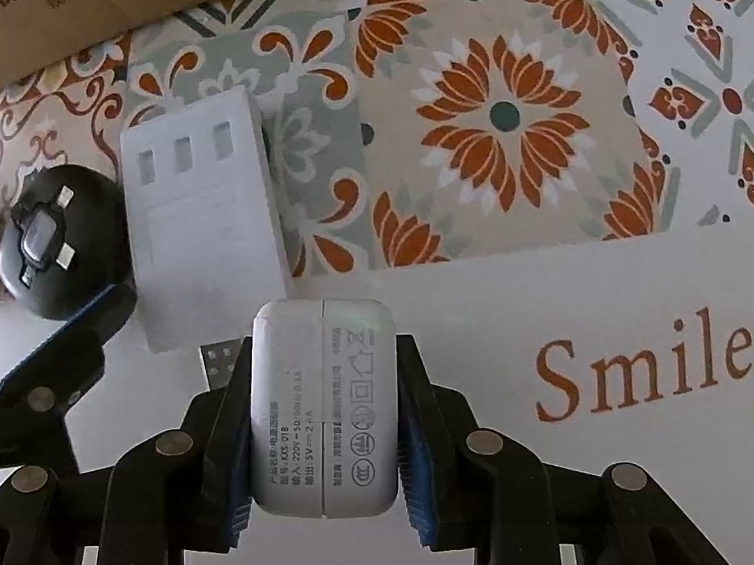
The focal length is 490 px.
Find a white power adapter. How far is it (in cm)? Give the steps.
Location: (321, 370)
Endpoints: (250, 408), (397, 408)
Span in pixels = 397 − 250 = 147 px
Actual span ≈ 2.7 cm
Distance = focal length × actual span ÷ span in pixels = 490 × 2.7 ÷ 147 = 9.0 cm
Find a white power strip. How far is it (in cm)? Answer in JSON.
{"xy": [203, 224], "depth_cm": 13.9}
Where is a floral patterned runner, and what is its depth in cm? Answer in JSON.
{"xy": [681, 14], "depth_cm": 13.3}
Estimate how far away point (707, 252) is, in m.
0.119
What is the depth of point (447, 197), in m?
0.141
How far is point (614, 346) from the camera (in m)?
0.122
